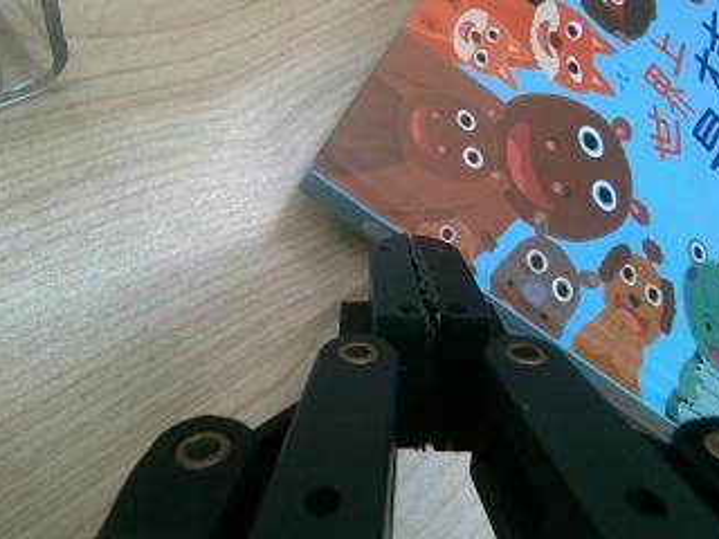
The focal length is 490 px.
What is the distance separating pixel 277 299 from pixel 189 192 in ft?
0.10

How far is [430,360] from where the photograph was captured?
0.261 ft

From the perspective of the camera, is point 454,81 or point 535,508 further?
point 454,81

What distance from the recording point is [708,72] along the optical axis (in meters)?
0.17

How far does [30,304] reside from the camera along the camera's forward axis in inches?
3.71

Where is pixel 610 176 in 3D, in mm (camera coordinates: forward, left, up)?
(136, -70, 26)

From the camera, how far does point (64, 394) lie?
9.3 centimetres

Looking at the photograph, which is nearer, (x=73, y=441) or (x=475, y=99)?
(x=73, y=441)

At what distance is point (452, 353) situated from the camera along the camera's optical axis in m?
0.08

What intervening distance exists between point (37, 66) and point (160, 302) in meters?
0.06

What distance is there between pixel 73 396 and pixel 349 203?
6.5 centimetres

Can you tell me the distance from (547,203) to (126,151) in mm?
101

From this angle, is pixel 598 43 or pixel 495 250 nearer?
pixel 495 250

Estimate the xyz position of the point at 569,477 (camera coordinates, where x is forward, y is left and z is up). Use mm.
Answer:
(50, -22, -21)

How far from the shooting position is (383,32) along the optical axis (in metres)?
0.14

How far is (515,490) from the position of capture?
6.7cm

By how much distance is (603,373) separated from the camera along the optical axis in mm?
119

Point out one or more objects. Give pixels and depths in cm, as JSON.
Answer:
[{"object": "book", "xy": [603, 169], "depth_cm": 13.5}]
